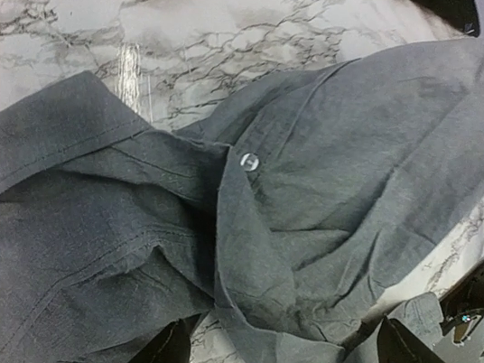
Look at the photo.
- How far ahead of the fingertips, along the gripper's axis, is the cloth at (274, 215)?
a: 0.122 metres
b: 0.069 metres
c: 0.384 metres
d: 0.216 metres
- a: 0.122 metres
- Could you work out how far sideways the hand must move to line up with the cloth at (274, 215)?
- 0.006 metres to the left
